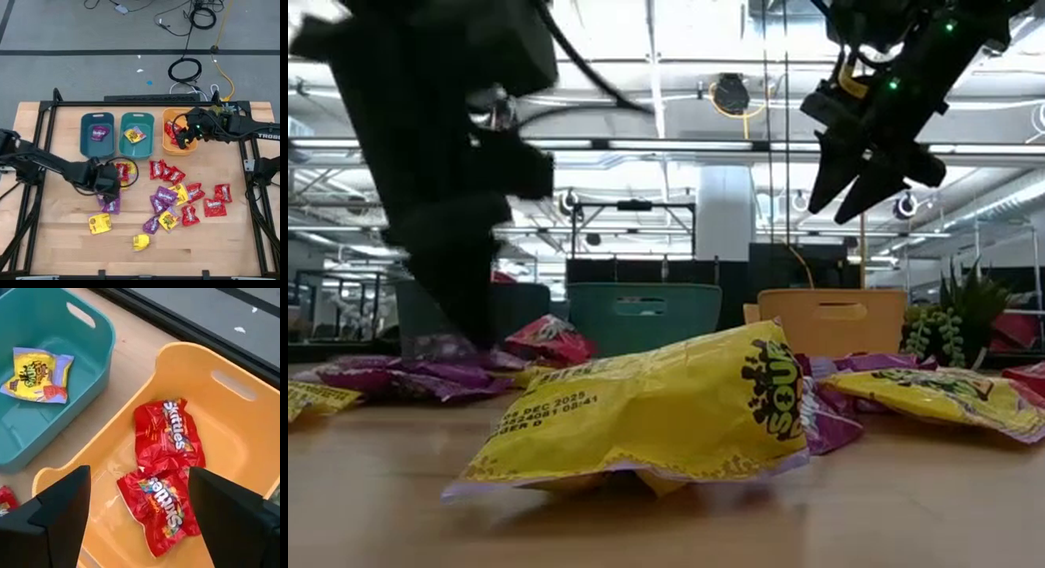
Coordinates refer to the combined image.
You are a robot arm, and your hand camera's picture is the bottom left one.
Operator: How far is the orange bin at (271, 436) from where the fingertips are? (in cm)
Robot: 17.8 cm
